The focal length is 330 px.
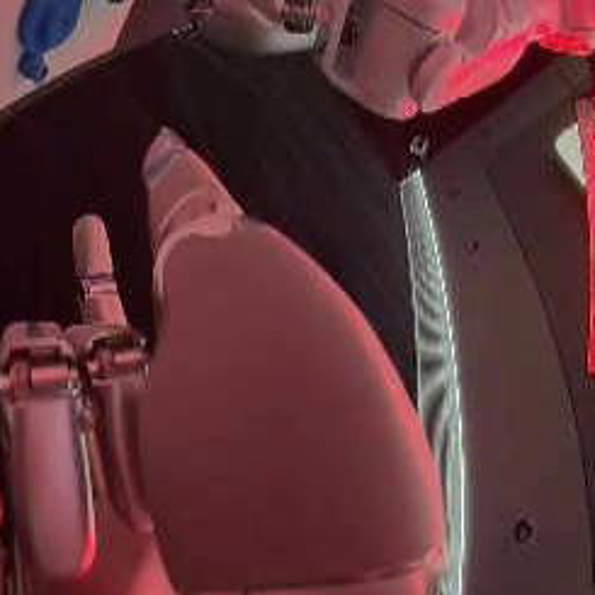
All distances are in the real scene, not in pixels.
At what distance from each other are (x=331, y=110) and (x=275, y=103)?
2.140 feet

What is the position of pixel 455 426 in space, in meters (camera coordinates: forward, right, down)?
(1.517, 0.782, 0.473)

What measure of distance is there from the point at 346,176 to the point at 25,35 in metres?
1.739

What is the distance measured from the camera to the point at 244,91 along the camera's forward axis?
4.131 feet

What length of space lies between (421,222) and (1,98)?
2.418m

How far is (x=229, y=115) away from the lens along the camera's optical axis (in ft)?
3.686

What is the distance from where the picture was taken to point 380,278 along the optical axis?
1.737 meters

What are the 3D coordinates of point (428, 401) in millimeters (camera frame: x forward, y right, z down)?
(1653, 686, 411)

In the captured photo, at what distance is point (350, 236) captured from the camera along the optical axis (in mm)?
1606

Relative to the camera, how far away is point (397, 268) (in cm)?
198.0

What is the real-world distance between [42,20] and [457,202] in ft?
7.901

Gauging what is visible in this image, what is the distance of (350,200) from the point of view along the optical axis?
1740 mm

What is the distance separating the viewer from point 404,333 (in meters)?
1.802

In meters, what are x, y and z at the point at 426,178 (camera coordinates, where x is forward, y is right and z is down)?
(2.489, 1.026, -0.705)

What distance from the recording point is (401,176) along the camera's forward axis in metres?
2.635

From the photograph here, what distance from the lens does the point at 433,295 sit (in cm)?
196.7
